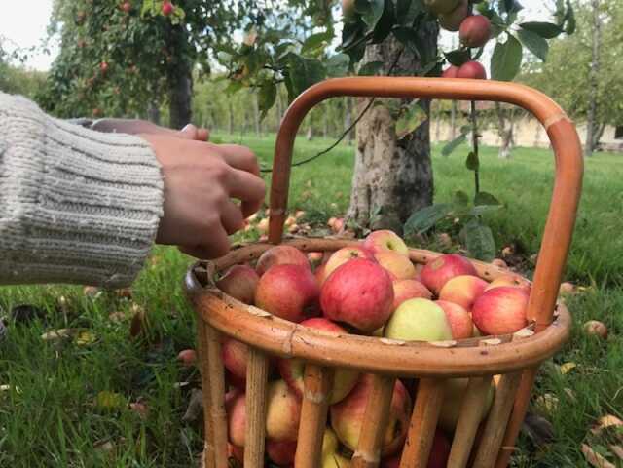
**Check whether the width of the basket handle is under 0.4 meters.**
Yes.

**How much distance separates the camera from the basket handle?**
0.729 meters.

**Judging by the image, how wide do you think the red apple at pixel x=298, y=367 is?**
0.071 meters.

